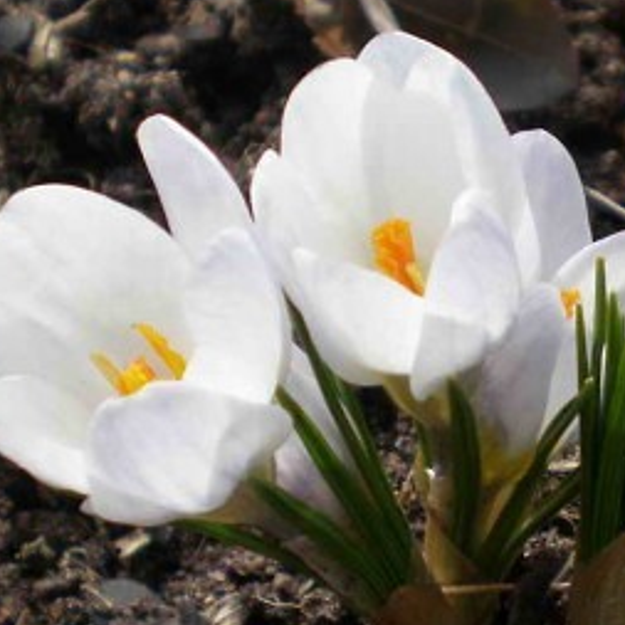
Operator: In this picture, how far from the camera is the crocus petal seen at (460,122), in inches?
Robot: ~12.5 in
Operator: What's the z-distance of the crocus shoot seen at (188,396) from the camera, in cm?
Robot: ~30.1 cm
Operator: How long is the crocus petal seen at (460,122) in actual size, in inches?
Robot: ~1.3 in
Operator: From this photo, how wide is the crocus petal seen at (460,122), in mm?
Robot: ~15 mm
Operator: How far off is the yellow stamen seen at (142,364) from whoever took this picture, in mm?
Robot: ~327 mm
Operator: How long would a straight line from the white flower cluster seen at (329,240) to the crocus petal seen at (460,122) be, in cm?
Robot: ~2.3 cm
